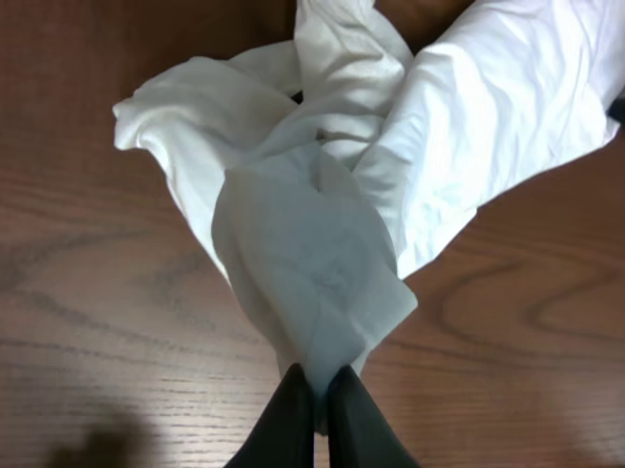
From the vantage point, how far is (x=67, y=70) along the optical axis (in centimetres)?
26.3

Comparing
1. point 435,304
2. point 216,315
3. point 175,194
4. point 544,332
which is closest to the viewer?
point 175,194

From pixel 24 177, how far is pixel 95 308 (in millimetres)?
92

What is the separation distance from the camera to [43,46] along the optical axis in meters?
0.259

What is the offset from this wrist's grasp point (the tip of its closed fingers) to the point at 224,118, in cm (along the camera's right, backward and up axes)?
(-5.5, -16.8, 10.5)

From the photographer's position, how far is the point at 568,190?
14.42 inches

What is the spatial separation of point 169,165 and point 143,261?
6.8cm

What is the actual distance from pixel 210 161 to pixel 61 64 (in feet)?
0.366

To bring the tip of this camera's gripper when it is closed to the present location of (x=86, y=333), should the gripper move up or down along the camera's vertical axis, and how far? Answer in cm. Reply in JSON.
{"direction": "down", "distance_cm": 3.0}

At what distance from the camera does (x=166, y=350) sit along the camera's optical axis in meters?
0.286

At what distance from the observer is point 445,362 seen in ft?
1.121

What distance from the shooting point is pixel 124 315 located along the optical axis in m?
0.278

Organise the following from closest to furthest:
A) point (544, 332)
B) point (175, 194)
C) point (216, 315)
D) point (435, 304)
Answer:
point (175, 194), point (216, 315), point (435, 304), point (544, 332)

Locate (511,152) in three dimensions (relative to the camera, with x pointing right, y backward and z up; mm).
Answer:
(151, -317, 62)

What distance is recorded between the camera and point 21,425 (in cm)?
26.5

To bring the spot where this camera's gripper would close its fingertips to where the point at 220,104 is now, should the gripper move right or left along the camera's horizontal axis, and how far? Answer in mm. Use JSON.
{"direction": "left", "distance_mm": 58}

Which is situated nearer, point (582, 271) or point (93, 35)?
point (93, 35)

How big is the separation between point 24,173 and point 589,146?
1.405ft

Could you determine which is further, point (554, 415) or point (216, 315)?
point (554, 415)

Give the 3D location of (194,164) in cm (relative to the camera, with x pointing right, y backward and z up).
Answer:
(-7.1, -25.5, 4.2)

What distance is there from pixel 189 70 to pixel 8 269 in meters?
0.165

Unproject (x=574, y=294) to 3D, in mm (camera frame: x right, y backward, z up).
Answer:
(237, -374, -55)

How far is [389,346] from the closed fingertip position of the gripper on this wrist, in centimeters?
24.6

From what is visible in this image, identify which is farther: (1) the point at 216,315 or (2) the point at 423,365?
(2) the point at 423,365

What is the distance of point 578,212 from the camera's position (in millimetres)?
370

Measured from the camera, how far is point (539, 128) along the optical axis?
327mm

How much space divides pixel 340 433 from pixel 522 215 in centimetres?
34.0
